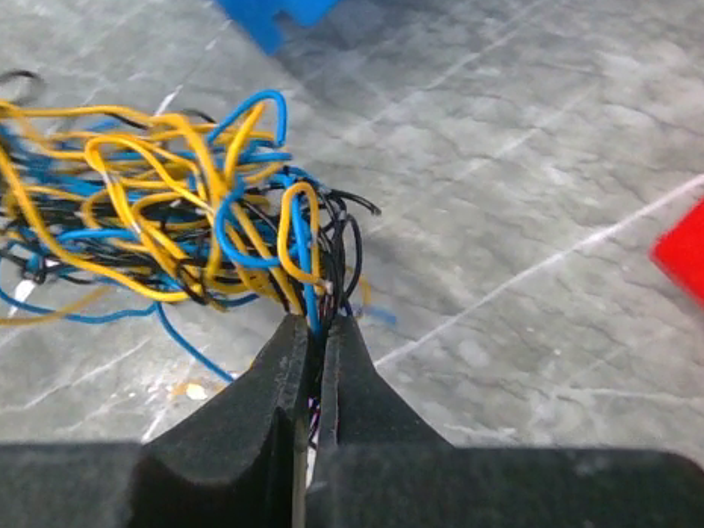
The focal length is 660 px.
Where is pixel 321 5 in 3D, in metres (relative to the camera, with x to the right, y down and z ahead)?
(-0.011, -0.094, 0.236)

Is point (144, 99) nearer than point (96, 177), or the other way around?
point (96, 177)

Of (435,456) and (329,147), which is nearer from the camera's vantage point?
(435,456)

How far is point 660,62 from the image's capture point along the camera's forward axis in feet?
0.681

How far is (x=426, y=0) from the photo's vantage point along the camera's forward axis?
0.767 feet

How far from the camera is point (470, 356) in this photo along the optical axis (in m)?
0.210

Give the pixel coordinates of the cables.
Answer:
(161, 198)

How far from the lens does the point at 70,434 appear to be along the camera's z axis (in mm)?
245

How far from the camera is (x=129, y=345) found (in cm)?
24.4

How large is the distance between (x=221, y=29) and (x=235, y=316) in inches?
4.49

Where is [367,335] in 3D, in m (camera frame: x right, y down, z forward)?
(0.005, 0.024, 0.220)

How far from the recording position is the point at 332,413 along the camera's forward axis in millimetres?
89

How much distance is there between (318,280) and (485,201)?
3.56 inches

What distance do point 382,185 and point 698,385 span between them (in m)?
0.115

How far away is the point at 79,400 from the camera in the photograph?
247 mm

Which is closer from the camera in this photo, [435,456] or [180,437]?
[435,456]

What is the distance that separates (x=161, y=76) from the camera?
10.24 inches

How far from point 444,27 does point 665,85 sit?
7.6cm
